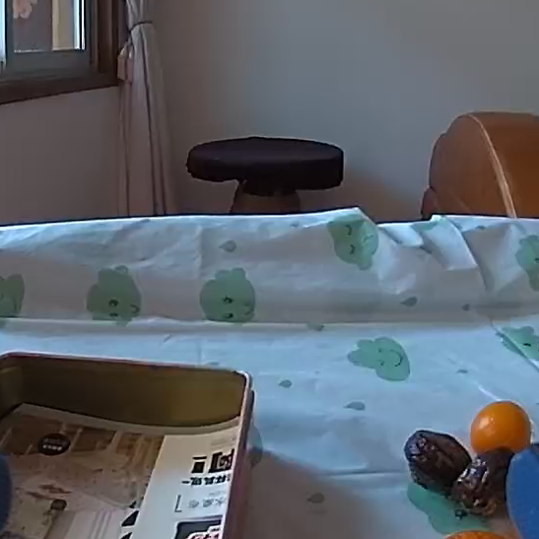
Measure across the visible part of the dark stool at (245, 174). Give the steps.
True size ≈ 56.0 cm
Edges: (190, 174), (342, 174)
Apparent size = 342 − 190 = 152 px
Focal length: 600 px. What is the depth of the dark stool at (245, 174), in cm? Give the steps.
Depth = focal length × true size ÷ apparent size = 600 × 56.0 ÷ 152 = 221.1 cm
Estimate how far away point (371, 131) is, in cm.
254.4
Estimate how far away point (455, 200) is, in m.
1.833
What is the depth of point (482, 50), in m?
2.326
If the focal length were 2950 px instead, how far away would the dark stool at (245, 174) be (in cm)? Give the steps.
Depth = focal length × true size ÷ apparent size = 2950 × 56.0 ÷ 152 = 1086.8 cm
